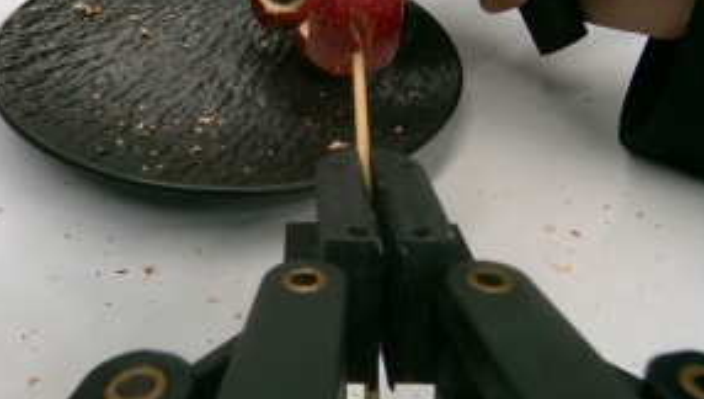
Query: How far back from the lens is the spot at pixel (476, 18)? Roughly is fine. Don't use digits.
Result: Three hundred thirty-eight millimetres.
Query: How far does the camera sit from the spot at pixel (468, 225)? Roughly is fine. Don't use digits.
Result: Two hundred seven millimetres.
Query: Farther one, the spot at pixel (422, 360) or the spot at pixel (281, 217)?
Result: The spot at pixel (281, 217).
Query: Is the spot at pixel (348, 247) at a shallower depth than the spot at pixel (670, 217)? Yes or no?
Result: Yes.
Query: Where along the depth axis is the spot at pixel (55, 43), counting from the camera? Roughly is fine. Don't use digits.
Result: Two hundred twenty-seven millimetres.
Query: Taking depth into account, what's the distance between the spot at pixel (422, 360) and the spot at pixel (468, 225)? Roughly is fine. Don't use digits.
Result: One hundred thirty-one millimetres.
